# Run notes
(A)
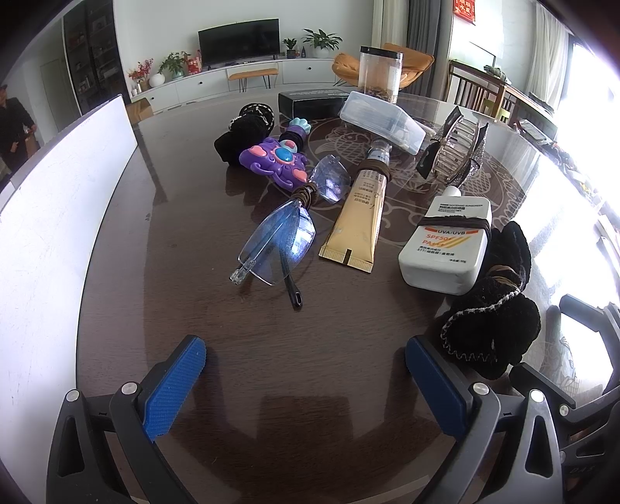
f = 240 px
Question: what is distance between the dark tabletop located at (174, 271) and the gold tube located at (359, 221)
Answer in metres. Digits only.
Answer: 0.127

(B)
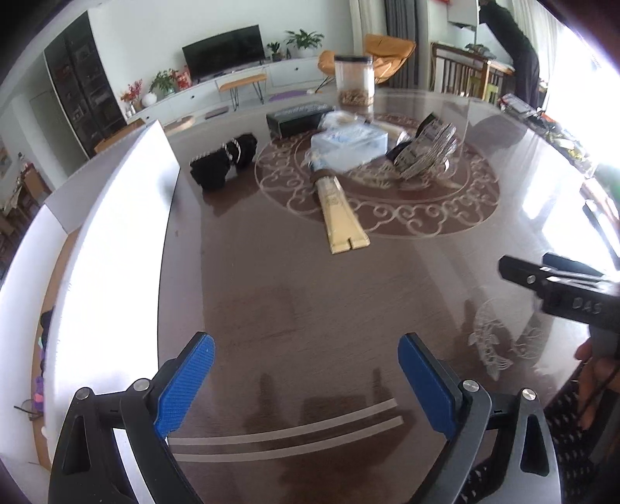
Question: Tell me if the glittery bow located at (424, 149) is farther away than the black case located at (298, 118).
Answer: No.

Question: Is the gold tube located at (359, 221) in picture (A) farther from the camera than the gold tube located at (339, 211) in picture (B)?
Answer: No.

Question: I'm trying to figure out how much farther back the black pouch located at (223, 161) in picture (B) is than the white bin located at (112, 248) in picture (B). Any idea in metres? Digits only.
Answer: 0.120

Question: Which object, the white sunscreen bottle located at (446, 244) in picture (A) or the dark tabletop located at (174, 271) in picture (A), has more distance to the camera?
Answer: dark tabletop

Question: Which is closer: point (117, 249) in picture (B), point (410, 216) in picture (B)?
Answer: point (117, 249) in picture (B)

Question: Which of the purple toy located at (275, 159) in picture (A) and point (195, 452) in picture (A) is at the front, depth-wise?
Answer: point (195, 452) in picture (A)

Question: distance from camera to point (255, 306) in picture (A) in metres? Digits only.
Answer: 0.130

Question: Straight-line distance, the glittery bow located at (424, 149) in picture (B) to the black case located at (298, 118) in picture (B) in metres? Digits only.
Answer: 0.206

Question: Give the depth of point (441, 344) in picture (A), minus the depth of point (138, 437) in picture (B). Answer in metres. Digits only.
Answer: 0.072

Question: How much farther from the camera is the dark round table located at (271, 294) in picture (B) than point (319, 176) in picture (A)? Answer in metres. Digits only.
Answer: 0.032

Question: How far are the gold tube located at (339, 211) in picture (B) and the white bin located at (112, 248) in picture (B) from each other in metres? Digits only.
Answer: 0.201

